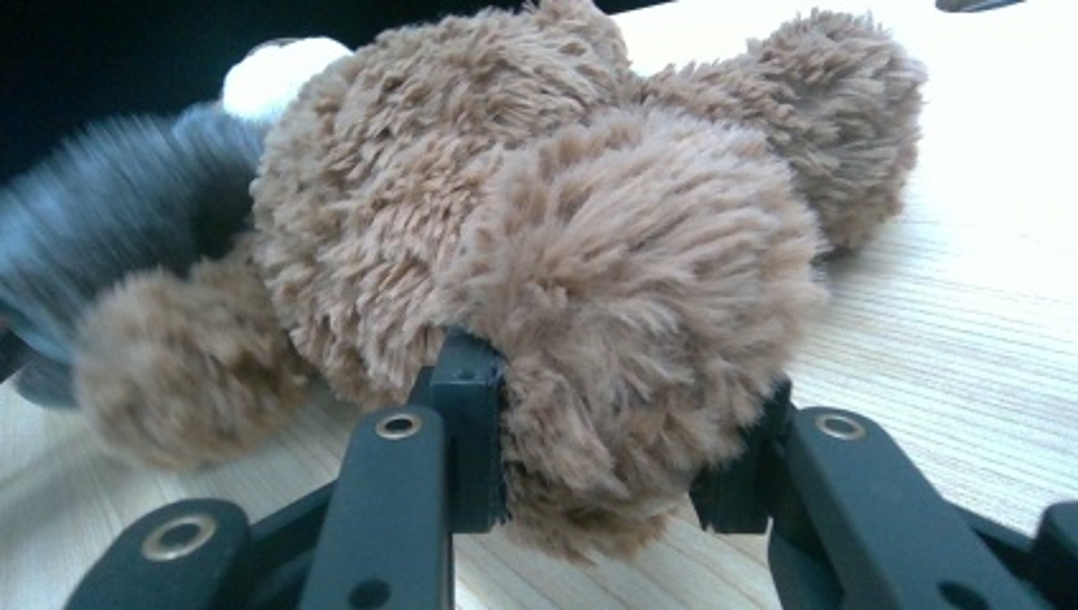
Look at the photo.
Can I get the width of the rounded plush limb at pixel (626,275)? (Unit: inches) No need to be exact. 2
